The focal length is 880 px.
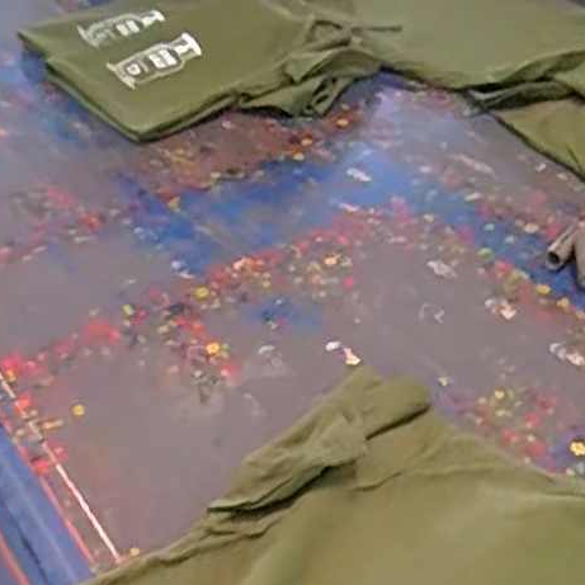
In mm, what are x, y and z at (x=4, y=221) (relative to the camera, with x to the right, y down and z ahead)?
(-310, -77, 928)

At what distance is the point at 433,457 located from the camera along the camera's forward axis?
0.652 meters

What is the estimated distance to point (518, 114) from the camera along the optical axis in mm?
1052

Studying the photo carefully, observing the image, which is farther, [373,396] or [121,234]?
[121,234]

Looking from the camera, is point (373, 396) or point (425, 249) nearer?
point (373, 396)

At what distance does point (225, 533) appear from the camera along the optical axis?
0.596 metres

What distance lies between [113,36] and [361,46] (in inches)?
13.73

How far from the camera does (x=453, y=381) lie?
72.4cm

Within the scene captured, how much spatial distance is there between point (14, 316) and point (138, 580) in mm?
334

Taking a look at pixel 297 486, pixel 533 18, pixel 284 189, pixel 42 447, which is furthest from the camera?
pixel 533 18

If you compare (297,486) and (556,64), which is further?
(556,64)

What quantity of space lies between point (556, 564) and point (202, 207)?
20.25 inches

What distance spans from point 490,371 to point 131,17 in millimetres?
817

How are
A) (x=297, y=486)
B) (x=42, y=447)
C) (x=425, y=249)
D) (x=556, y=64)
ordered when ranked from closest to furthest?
(x=297, y=486) < (x=42, y=447) < (x=425, y=249) < (x=556, y=64)

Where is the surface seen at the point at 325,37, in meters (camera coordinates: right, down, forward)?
(0.042, -0.333, 1.163)

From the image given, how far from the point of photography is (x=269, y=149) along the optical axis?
101.8cm

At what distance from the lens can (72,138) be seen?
1.050m

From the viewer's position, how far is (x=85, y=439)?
0.685 m

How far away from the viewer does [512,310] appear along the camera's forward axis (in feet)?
2.628

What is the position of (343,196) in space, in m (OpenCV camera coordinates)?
(0.054, -0.103, 0.949)

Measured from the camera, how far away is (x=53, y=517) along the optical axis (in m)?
0.632

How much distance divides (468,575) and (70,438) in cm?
32.3

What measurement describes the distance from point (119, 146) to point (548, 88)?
0.512 m
